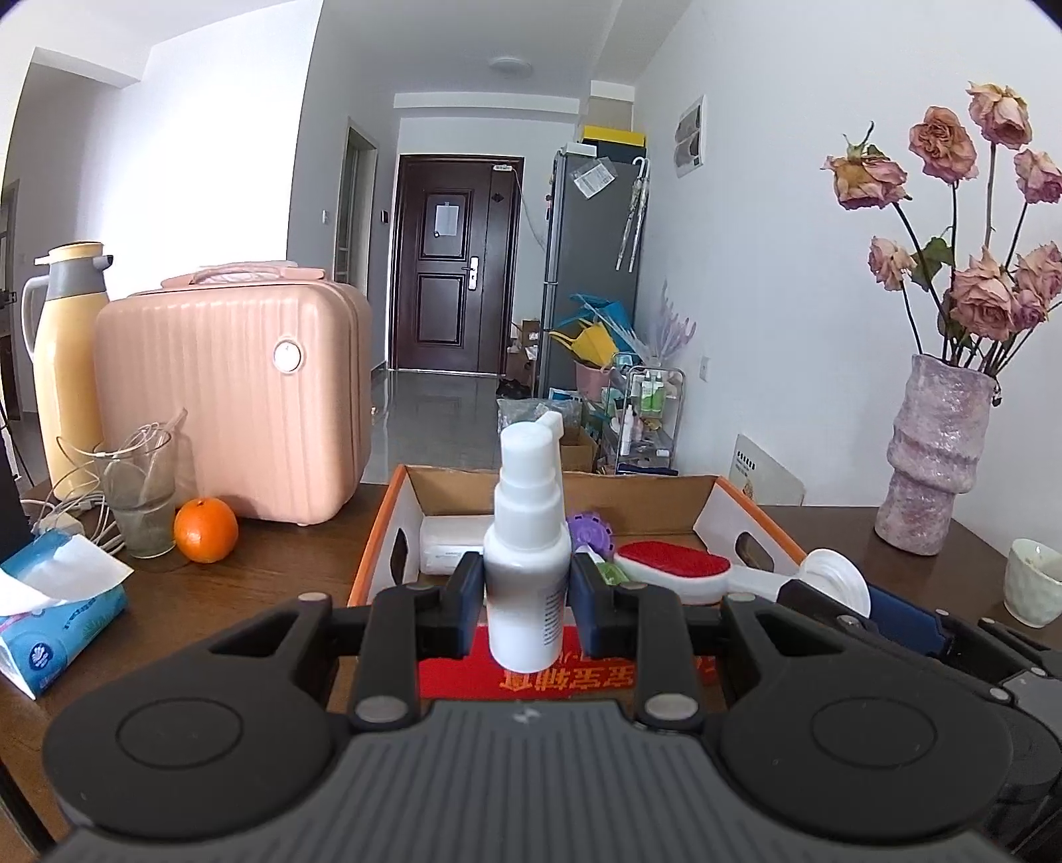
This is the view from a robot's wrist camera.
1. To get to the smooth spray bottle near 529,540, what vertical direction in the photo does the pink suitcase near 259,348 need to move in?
down
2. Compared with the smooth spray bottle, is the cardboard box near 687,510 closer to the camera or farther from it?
farther
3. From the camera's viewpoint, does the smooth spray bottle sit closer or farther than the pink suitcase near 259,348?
closer
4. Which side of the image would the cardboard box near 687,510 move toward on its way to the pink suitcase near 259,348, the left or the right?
left
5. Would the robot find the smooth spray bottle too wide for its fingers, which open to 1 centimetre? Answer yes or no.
yes
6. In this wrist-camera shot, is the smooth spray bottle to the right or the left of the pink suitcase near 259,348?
right
